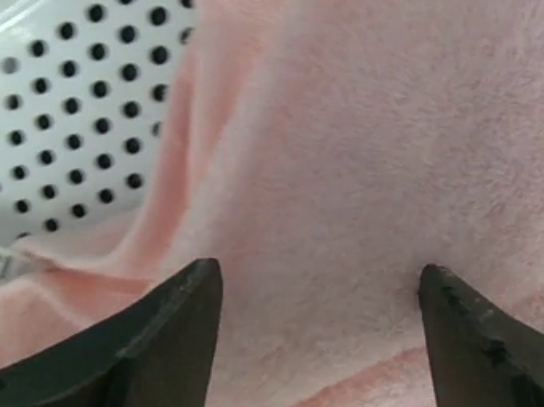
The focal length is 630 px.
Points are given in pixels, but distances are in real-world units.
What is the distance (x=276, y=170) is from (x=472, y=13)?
60 millimetres

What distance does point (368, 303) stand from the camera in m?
0.152

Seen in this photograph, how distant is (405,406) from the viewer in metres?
0.158

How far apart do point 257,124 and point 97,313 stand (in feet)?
0.251

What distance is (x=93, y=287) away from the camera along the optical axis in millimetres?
191

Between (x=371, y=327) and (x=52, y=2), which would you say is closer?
(x=371, y=327)

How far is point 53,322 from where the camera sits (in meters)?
0.191

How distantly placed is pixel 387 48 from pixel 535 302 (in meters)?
0.069

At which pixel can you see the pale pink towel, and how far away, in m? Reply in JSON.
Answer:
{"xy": [503, 48], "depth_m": 0.140}

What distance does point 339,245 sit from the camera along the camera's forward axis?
0.150 m

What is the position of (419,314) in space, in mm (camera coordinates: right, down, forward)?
(36, 27, 151)

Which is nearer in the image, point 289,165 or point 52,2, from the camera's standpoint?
point 289,165

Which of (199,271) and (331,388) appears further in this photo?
(331,388)

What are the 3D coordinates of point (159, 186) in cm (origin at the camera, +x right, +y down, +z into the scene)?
(-3.2, -0.5, 18.3)

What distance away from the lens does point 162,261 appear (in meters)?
0.171

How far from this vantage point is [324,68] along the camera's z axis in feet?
0.493

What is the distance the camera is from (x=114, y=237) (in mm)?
201
